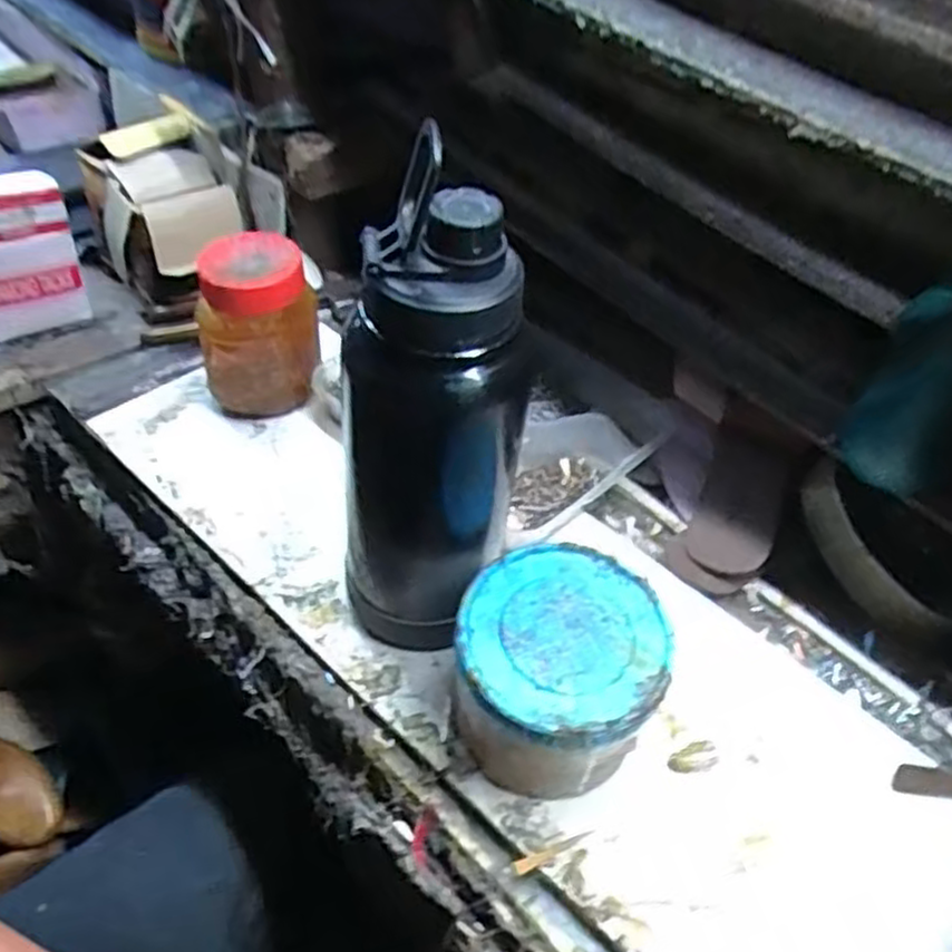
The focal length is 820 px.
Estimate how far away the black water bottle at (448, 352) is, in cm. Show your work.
Opposite edges: (428, 119), (445, 648)
Real span ≈ 25.8 cm
Span in pixels = sqrt((445 - 428)^2 + (648 - 119)^2) = 529 px
Distance = focal length * real span / span in pixels = 820 * 25.8 / 529 = 40.0 cm
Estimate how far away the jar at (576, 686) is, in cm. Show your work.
Opposite edges: (558, 542), (558, 799)
Real span ≈ 13.3 cm
Span in pixels = 799 - 542 = 257 px
Distance = focal length * real span / span in pixels = 820 * 13.3 / 257 = 42.4 cm
